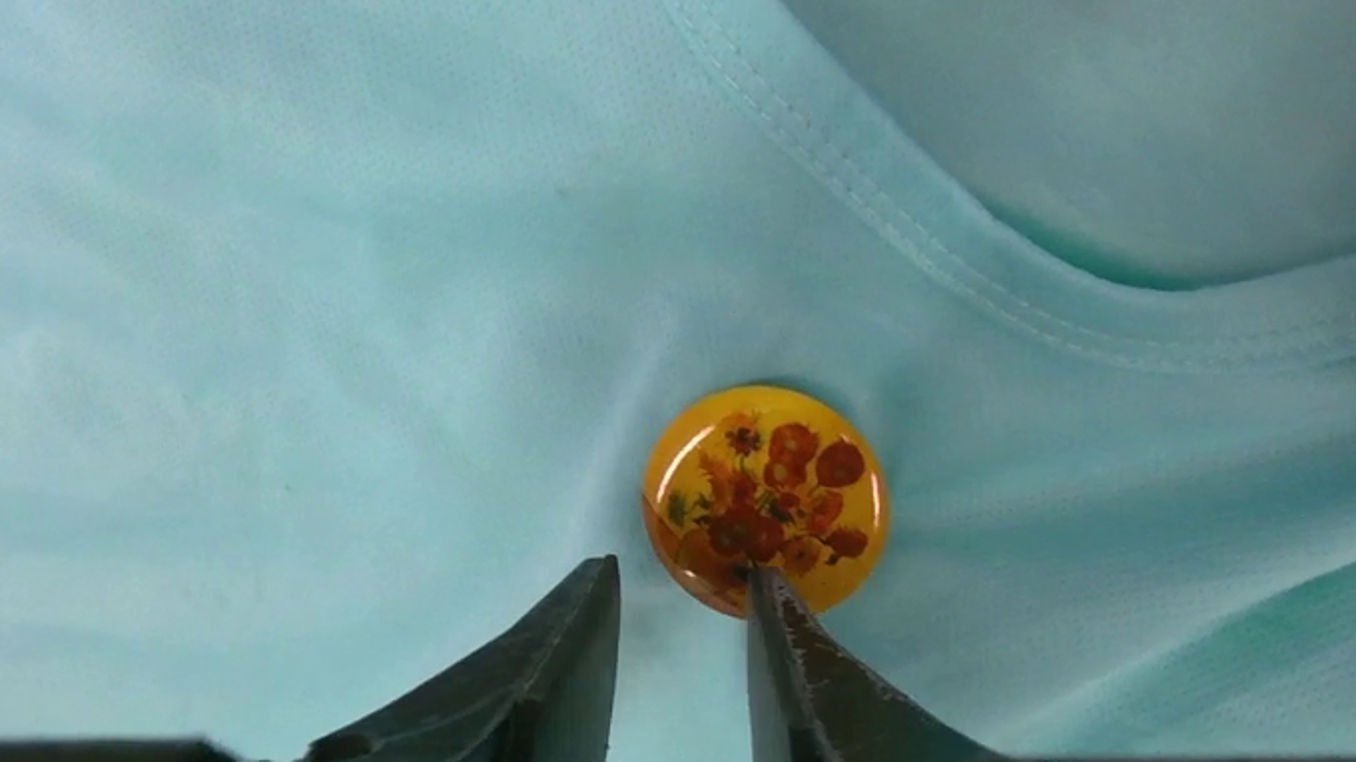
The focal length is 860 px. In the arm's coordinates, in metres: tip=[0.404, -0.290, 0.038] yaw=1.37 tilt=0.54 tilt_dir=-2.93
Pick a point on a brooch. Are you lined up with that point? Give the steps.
Brooch: pixel (766, 499)
Where the gripper would land: (702, 550)
Gap right in the image ≈ 0.012 m
Gap up in the image ≈ 0.012 m
Image right, in the arm's axes = (cos(yaw), sin(yaw)) = (cos(1.37), sin(1.37)) = (0.199, 0.980)
Image up, in the arm's axes = (-sin(yaw), cos(yaw)) = (-0.980, 0.199)
Move = gap right · image right + gap up · image up = 0.012 · (0.199, 0.980) + 0.012 · (-0.980, 0.199) = (-0.009, 0.014) m
New position = tip + move = (0.404, -0.290) + (-0.009, 0.014) = (0.395, -0.276) m
Distance to move = √((-0.009)² + 0.014²) = 0.017 m
Lined up (within 0.02 m)? 0.017 < 0.02, so yes
